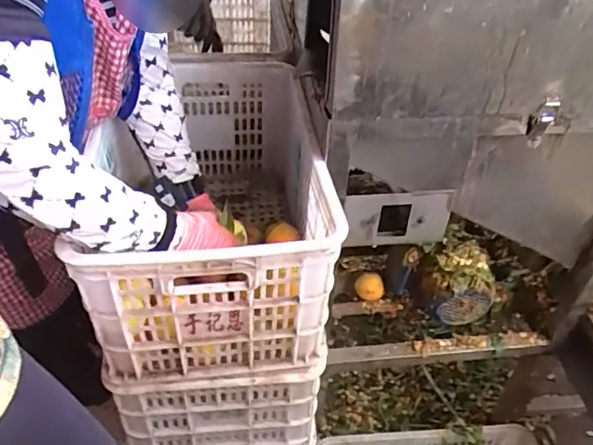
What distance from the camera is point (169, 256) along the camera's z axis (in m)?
0.60

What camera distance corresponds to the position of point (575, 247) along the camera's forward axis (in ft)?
3.29

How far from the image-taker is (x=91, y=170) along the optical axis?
0.56 metres

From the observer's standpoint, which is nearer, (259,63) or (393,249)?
(259,63)

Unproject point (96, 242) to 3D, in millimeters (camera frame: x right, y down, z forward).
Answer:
(-235, 24, 590)

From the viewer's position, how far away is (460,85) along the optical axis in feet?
2.24

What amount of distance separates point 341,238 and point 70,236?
12.56 inches

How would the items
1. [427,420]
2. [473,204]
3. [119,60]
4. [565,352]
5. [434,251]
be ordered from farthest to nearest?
[427,420] → [565,352] → [434,251] → [473,204] → [119,60]

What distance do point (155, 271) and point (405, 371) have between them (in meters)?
1.23

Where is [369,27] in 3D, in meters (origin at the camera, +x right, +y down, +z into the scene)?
(0.091, -0.244, 0.631)

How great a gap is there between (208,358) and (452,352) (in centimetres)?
63.6

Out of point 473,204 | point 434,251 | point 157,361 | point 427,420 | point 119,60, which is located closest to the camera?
point 119,60

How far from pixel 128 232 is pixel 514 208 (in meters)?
0.70

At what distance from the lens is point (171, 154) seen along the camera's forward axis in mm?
865

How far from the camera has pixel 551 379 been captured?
1.62 meters

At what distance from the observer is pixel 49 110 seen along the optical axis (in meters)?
0.51

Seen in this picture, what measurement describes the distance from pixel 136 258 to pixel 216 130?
0.51 meters

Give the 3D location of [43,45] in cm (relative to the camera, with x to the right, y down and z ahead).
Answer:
(-24.7, -17.3, 49.2)

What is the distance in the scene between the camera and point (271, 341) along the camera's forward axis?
762 mm

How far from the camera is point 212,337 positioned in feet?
2.36

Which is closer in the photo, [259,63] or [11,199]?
[11,199]

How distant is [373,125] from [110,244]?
0.39 meters

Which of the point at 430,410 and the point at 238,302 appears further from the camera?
the point at 430,410
